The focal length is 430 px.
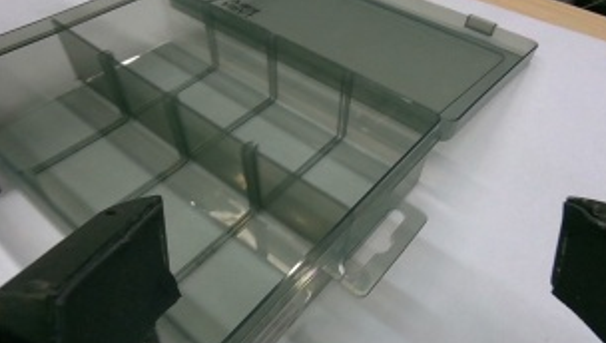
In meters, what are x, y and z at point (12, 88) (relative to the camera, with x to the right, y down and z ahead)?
(-0.150, -0.043, 0.232)

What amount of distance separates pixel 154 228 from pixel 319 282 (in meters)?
0.096

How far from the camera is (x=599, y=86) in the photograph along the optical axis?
259mm

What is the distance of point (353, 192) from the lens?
0.203 meters

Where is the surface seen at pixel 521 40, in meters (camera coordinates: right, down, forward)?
(0.146, -0.087, 0.285)

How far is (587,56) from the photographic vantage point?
0.280 m

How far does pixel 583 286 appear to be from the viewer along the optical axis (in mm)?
82

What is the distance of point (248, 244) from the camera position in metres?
0.184

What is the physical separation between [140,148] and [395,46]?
0.563 feet

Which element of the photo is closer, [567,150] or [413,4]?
[567,150]

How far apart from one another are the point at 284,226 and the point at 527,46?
0.211 meters

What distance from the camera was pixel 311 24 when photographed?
12.03 inches

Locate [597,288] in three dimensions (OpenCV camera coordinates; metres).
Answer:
(0.056, 0.022, 0.078)

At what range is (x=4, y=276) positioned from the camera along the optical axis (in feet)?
0.575

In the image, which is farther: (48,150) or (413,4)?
(413,4)

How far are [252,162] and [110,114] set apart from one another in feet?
0.367

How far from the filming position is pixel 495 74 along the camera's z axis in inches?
10.44

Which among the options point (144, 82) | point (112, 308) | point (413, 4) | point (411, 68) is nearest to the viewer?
point (112, 308)

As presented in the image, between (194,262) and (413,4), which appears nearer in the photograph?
(194,262)

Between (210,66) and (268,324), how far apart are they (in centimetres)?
18.5

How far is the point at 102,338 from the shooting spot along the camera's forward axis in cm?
6.6

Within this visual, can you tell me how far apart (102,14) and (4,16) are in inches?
4.48

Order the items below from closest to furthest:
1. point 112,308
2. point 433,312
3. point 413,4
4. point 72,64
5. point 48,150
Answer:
1. point 112,308
2. point 433,312
3. point 48,150
4. point 72,64
5. point 413,4
